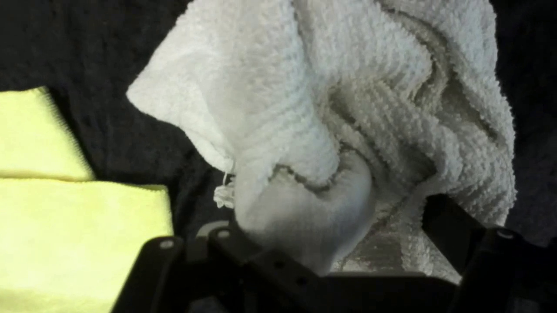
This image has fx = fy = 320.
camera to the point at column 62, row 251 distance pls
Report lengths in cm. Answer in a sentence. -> I'd estimate 23.2 centimetres.
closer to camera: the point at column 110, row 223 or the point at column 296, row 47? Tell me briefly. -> Going with the point at column 296, row 47.
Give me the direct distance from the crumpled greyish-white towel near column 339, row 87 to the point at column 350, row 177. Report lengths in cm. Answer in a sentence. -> They're about 3.7 centimetres apart.
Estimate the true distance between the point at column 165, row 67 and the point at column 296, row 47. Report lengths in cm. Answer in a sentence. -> That's roughly 5.9 centimetres.
